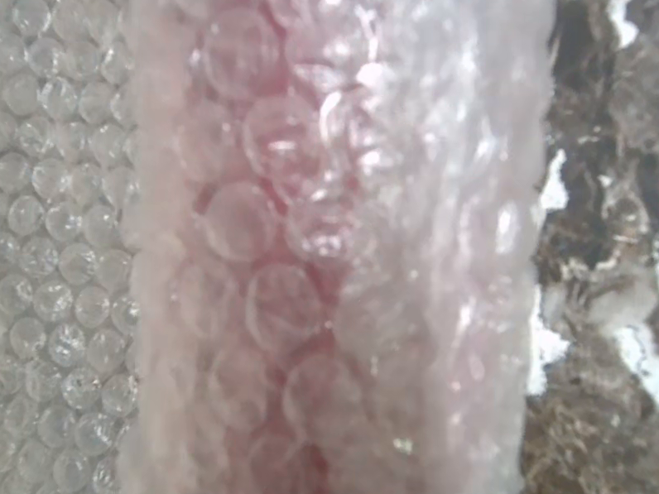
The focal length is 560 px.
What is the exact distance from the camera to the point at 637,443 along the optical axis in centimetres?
10.1

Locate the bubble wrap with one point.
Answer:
(22, 184)

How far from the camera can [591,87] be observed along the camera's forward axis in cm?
10.3

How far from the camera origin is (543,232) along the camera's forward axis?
10.7 centimetres

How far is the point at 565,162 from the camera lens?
105mm

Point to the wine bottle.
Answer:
(287, 266)

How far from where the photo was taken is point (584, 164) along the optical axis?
10.4cm

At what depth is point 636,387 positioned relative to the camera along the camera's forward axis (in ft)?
0.33
